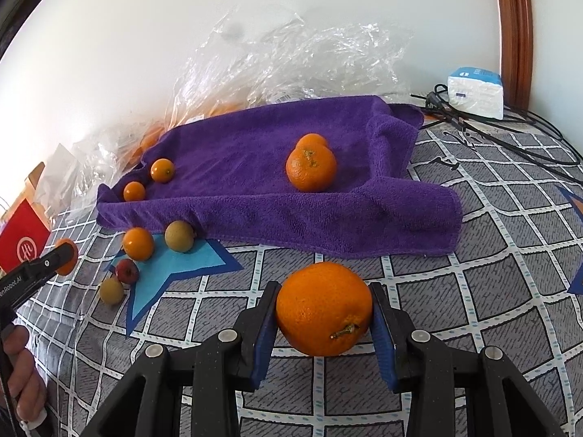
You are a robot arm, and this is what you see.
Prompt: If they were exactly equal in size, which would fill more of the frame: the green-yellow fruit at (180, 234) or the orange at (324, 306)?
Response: the orange

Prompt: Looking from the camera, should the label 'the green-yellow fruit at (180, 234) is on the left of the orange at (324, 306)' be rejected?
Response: no

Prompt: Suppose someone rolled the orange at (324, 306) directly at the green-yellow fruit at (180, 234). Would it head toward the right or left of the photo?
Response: left

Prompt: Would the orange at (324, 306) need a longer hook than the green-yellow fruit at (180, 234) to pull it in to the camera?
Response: no

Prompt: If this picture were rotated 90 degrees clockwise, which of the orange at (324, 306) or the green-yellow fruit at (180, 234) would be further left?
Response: the orange

